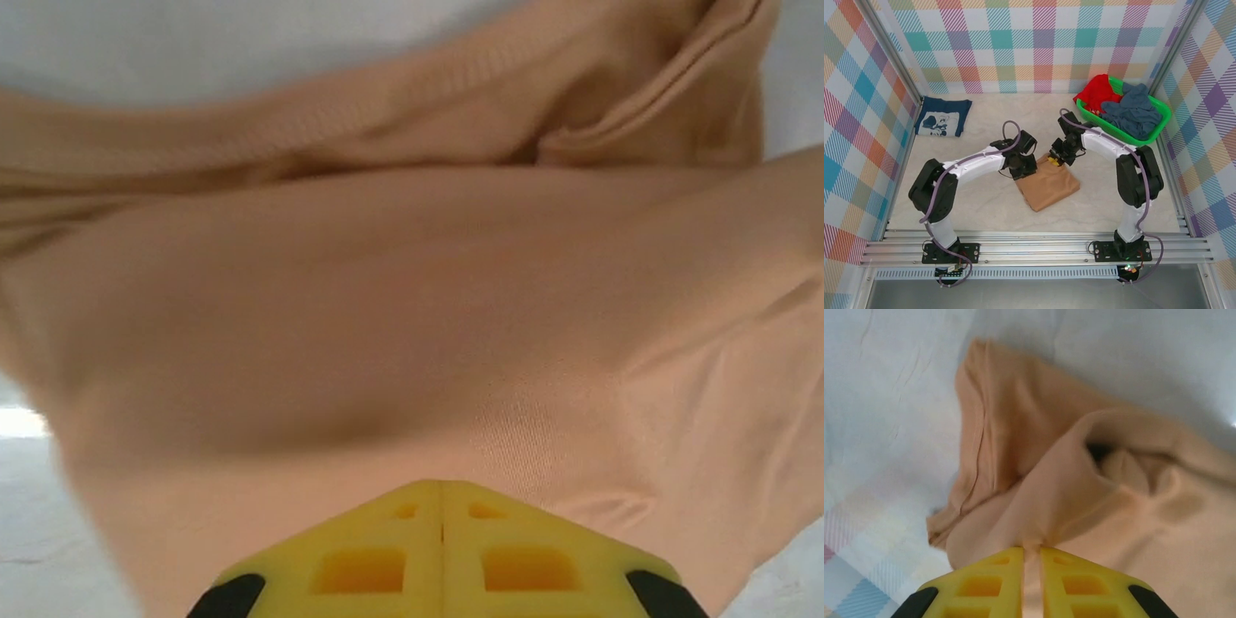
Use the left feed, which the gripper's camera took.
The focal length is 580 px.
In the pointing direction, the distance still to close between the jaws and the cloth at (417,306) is 0.054 metres.
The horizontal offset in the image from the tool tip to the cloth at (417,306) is 0.005 metres to the left.
